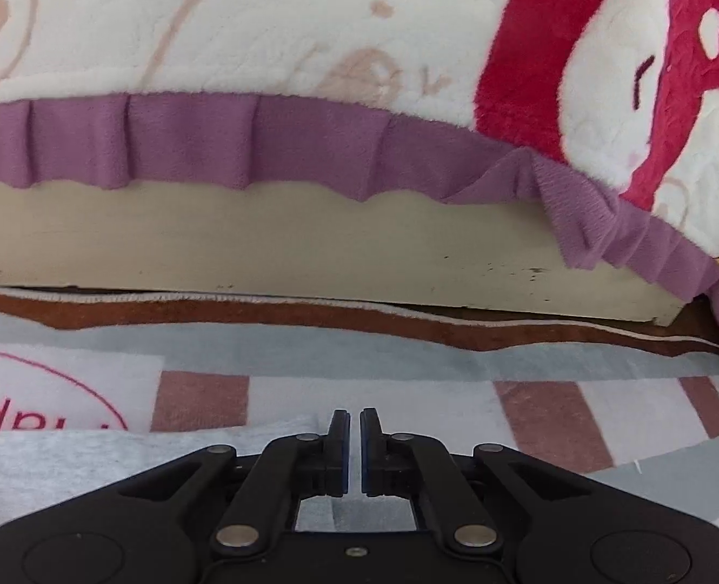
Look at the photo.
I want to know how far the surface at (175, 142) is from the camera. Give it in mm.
Maybe 172 mm.
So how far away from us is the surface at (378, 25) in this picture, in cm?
Roughly 15.1 cm.
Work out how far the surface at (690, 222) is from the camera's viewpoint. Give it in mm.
Roughly 240 mm from the viewpoint.
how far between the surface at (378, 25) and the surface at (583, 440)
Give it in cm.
Estimated: 25.1 cm.
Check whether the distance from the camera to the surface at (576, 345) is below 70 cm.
yes
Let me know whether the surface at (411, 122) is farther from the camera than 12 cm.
yes
